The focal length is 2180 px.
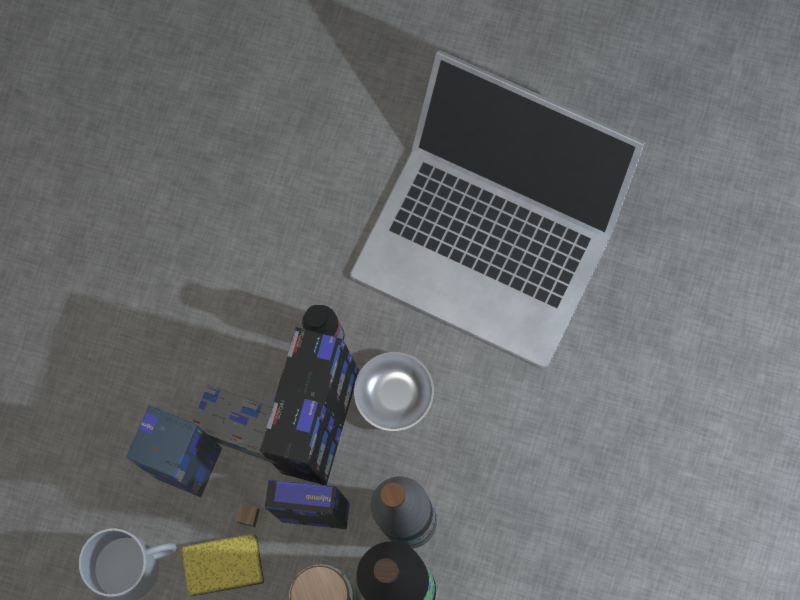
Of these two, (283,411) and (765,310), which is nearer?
(283,411)

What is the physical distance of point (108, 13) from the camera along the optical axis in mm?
3208

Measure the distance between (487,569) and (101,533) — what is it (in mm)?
528

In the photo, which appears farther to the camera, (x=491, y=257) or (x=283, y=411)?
(x=491, y=257)

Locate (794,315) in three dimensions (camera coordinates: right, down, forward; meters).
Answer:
(0.549, 0.022, 3.037)

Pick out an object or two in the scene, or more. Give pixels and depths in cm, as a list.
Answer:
- box (307,504): 285.2 cm

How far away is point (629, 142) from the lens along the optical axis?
2.934 metres

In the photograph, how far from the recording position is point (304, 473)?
295.0 cm

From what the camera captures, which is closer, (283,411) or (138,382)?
(283,411)

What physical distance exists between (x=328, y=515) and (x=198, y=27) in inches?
30.81

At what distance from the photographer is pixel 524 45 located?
123.98 inches

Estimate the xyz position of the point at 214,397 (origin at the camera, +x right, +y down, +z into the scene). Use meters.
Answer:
(-0.255, 0.134, 3.005)

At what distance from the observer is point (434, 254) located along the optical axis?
308.2 centimetres

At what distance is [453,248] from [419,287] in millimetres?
74

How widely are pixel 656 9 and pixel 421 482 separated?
2.499 ft

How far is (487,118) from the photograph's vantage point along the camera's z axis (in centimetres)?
301.5

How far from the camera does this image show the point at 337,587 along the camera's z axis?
286.3 cm

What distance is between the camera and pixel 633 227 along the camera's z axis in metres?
3.081
